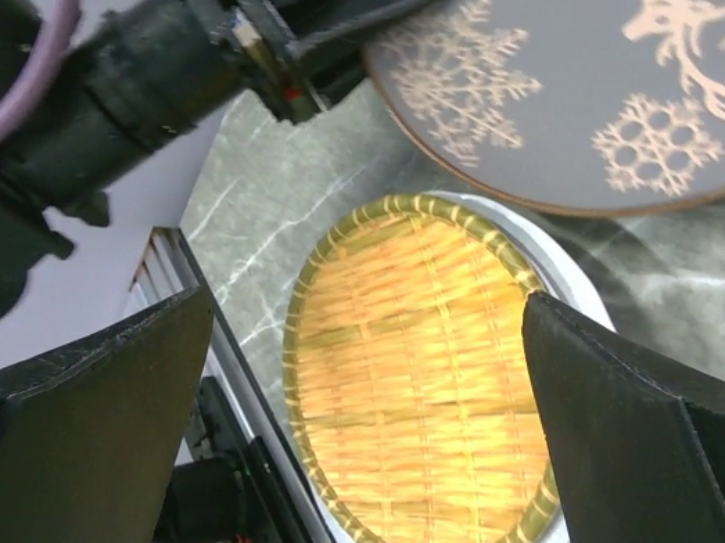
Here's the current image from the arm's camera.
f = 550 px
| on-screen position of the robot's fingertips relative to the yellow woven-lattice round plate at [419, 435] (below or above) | above |
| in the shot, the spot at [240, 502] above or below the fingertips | below |
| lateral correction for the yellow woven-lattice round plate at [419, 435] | right |
